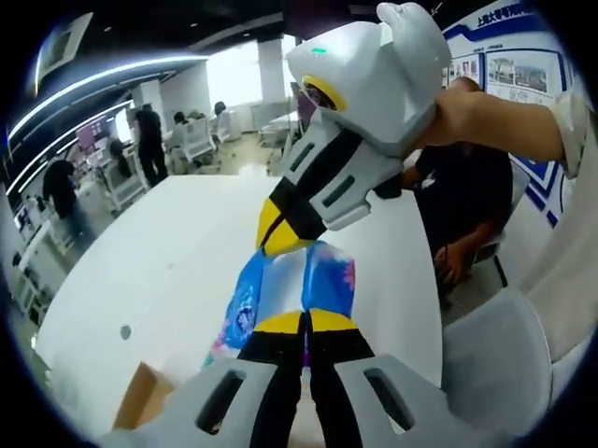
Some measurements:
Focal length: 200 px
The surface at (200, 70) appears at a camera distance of 139in.
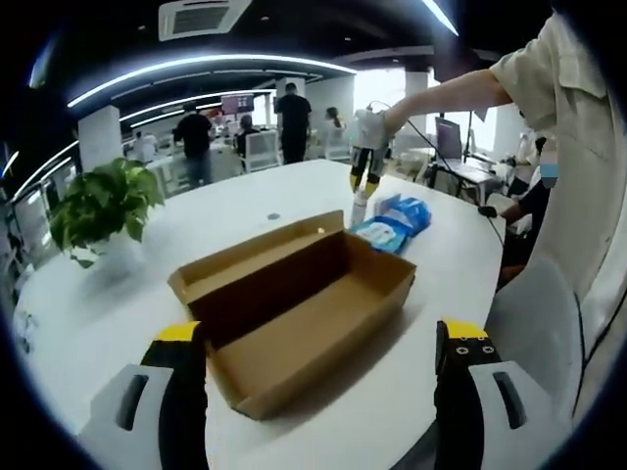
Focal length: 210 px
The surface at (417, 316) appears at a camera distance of 12in.
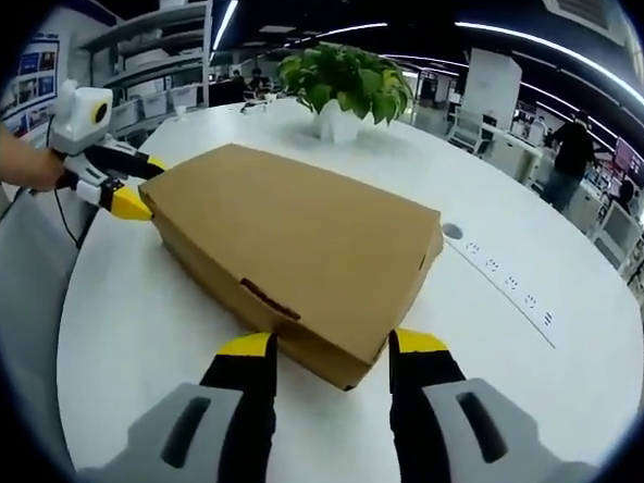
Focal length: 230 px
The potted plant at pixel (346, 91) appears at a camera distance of 19in.
